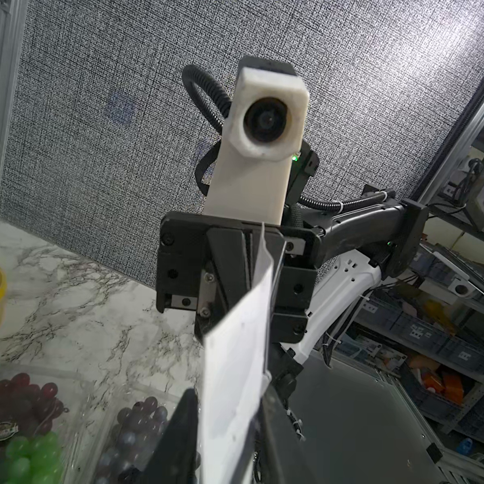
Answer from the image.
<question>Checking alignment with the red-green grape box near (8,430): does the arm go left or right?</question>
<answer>left</answer>
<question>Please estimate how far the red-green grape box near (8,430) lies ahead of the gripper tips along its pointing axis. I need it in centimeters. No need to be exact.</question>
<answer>9 centimeters</answer>
